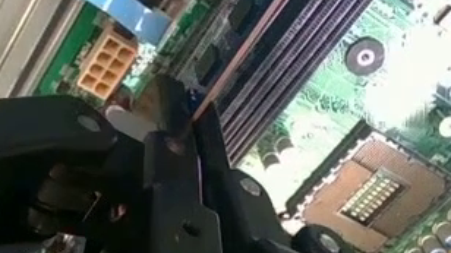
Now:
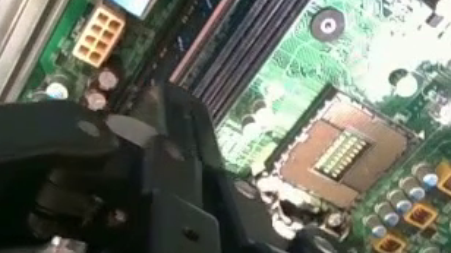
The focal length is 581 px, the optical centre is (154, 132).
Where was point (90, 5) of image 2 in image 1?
[97, 29]
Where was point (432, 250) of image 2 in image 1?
out of view
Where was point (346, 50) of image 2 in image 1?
[384, 84]
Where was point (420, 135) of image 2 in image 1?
out of view
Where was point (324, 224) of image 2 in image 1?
out of view
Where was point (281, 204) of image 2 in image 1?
hidden
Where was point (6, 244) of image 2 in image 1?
on the gripper
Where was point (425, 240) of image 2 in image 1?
out of view
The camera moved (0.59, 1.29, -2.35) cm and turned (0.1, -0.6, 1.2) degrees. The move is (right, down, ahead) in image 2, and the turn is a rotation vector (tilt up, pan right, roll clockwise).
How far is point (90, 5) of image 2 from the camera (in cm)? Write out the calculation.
In image 1: (97, 29)
Lens distortion: small
Without the rotation = (97, 29) rotated by (-0.1, 0.6, -1.2) degrees = (101, 31)
Shift in y = 31 - 5 = 26 px
Pixels from centre = 31 - 132 = -101 px
Depth = (focal length * move down - pixels from centre * move ahead) / shift = (581 * 1.29 - (-101) * (-2.35)) / 26 = (749.49 - 237.35) / 26 = 512.14 / 26 = 19.7 cm
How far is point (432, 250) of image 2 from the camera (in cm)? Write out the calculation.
In image 1: out of view, so can't triangulate
Depth ~ 25.0 cm
